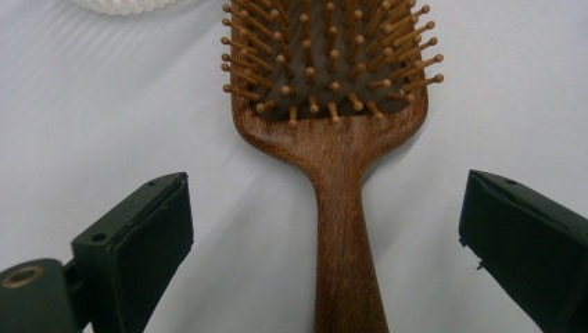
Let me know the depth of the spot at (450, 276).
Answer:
approximately 116 millimetres
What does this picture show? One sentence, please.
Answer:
It shows a brown wooden hairbrush lying on a white surface between the open, dark jaws of a gripper.
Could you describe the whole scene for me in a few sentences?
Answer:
A wooden paddle hairbrush with ball-tipped pins lies on a plain white surface, its handle pointing toward the camera. The two dark jaws of a gripper reach in from the left and right, on either side of the handle. Part of a white, ridged object shows at the top left edge.
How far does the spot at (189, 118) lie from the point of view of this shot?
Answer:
approximately 140 millimetres
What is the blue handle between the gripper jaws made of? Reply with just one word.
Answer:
Brown
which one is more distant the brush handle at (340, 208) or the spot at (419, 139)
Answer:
the spot at (419, 139)
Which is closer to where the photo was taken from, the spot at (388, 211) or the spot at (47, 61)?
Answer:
the spot at (388, 211)
